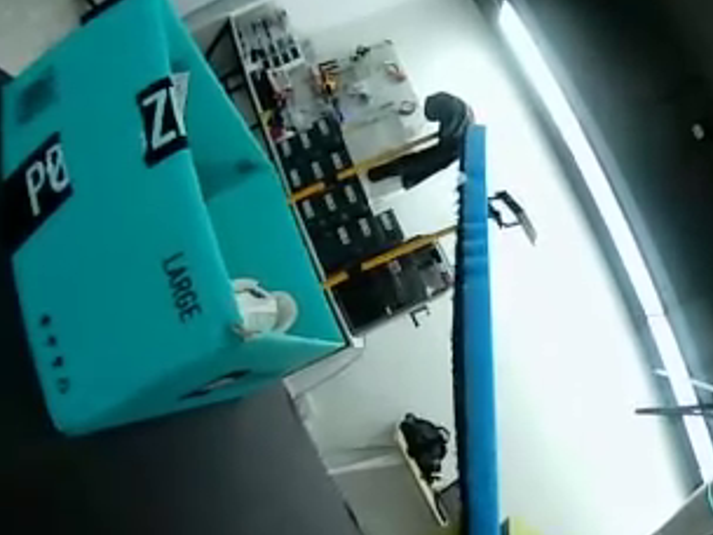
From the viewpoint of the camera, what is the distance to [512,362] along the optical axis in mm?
2988

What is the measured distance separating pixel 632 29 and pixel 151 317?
3.743 m

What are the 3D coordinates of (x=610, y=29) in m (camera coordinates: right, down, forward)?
(1.705, -1.834, 2.984)

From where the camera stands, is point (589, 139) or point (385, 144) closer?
point (589, 139)

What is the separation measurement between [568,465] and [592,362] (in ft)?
2.343

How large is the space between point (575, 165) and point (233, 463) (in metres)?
3.295

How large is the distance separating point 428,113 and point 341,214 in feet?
2.488

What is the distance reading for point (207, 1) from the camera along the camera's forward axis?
114.58 inches

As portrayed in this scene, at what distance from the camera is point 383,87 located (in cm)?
343.5

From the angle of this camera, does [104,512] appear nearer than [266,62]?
Yes

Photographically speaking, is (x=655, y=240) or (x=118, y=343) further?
(x=655, y=240)

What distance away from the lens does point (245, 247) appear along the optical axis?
68.1 cm

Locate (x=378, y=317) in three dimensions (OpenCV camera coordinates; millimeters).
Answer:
(126, 283, 2787)

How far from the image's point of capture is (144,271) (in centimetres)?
27.0

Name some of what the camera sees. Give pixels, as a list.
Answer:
- insole (474,383)

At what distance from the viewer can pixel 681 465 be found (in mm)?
2733

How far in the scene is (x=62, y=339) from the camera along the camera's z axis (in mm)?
272

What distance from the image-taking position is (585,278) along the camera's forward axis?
3046 mm
